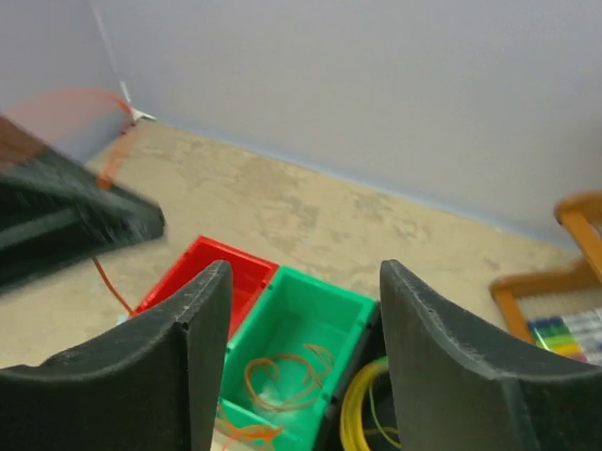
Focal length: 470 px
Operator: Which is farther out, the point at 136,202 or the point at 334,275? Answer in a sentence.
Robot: That would be the point at 334,275.
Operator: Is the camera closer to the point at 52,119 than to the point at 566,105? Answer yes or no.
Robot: No
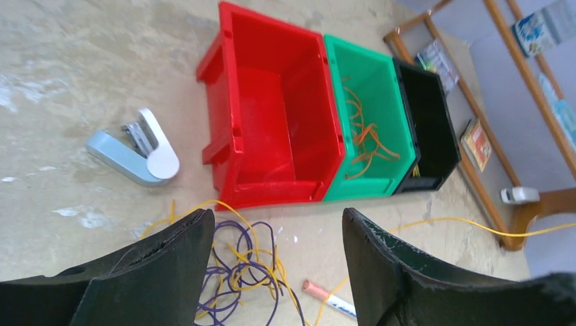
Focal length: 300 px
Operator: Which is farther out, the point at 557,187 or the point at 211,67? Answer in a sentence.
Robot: That would be the point at 557,187.
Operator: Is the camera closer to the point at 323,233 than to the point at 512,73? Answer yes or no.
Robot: Yes
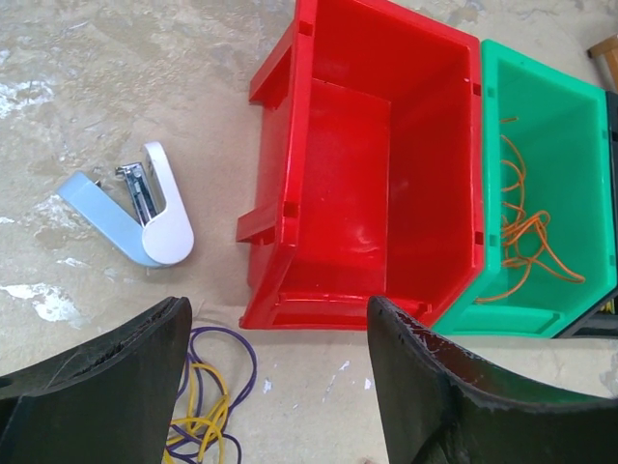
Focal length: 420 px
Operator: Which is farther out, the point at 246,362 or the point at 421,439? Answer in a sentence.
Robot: That would be the point at 246,362.
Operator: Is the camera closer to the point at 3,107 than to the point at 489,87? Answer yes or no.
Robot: Yes
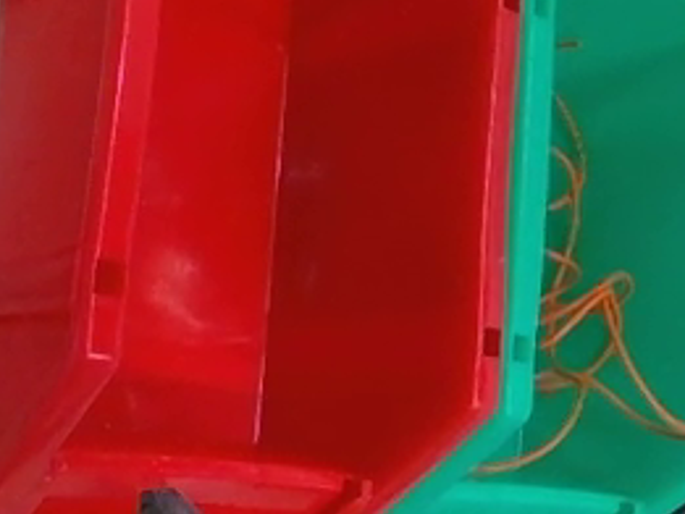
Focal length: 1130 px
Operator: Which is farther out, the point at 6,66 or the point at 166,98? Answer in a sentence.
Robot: That would be the point at 166,98.
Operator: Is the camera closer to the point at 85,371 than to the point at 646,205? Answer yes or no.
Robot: Yes
